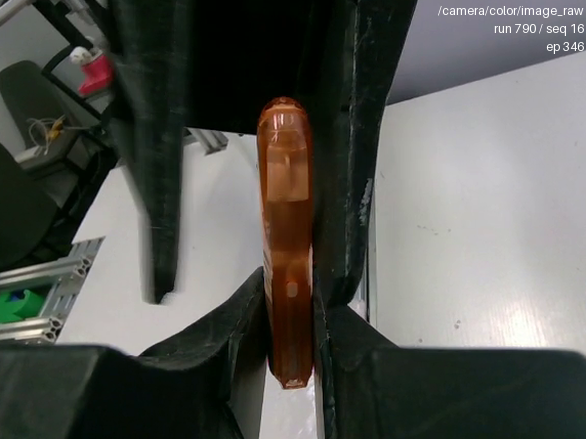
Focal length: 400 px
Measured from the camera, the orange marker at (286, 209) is 4.2 inches away.
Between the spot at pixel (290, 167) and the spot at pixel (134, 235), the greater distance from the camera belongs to the spot at pixel (134, 235).
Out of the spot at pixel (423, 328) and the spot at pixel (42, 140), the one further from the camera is the spot at pixel (42, 140).
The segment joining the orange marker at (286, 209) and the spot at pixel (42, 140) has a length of 111.5 inches.
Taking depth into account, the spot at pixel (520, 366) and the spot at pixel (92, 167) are 121.9 inches apart.
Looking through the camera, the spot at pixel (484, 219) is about 17.9 inches away.
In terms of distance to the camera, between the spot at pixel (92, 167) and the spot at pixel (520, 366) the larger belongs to the spot at pixel (92, 167).
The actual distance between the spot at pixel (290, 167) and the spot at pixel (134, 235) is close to 27.2 inches.
